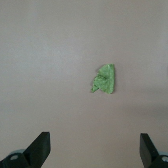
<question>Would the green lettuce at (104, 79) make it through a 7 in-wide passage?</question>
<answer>yep</answer>
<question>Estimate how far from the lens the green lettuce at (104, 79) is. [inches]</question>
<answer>Looks like 23.1 in.</answer>
